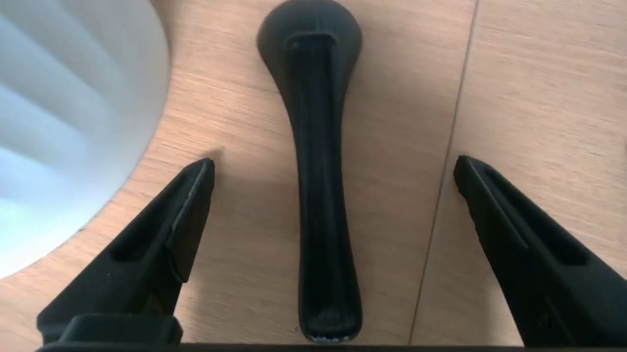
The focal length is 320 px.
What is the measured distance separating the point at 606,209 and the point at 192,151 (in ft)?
0.576

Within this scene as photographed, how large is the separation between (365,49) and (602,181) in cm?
11.5

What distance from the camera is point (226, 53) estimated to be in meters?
0.152

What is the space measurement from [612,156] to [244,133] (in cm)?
15.7

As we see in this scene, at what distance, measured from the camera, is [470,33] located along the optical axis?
151mm

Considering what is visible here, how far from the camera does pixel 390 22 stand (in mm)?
155

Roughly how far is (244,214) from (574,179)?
139mm

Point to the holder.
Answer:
(69, 127)

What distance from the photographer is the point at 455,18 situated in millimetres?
153

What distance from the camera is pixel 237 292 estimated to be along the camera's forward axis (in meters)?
0.130

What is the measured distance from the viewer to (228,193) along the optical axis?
0.460 ft

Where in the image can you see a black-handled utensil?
(317, 186)

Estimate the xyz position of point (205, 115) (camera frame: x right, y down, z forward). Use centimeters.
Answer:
(-4.8, -2.7, 14.6)

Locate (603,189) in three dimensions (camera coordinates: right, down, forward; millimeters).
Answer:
(119, 5, 129)

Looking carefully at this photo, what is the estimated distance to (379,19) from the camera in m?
0.156

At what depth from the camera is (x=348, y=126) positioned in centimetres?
14.4
